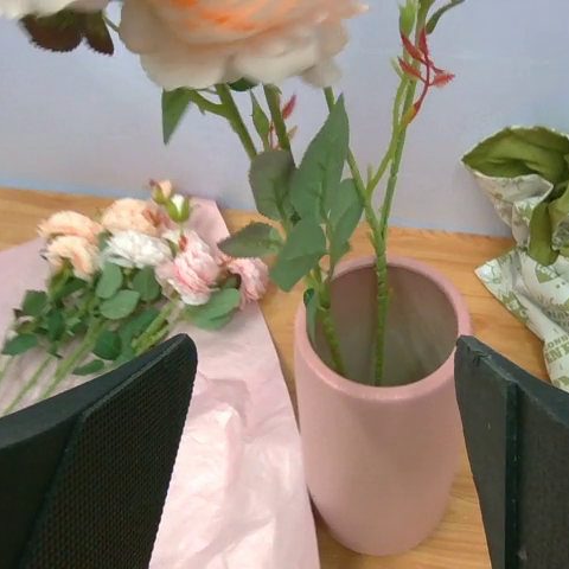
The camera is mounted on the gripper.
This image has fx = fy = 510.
Left of the end effector or right of it, where's the vase? Answer: right
Please estimate how far the vase lies ahead of the gripper tips along its pointing axis. In inches, please. Answer: 0.9 inches
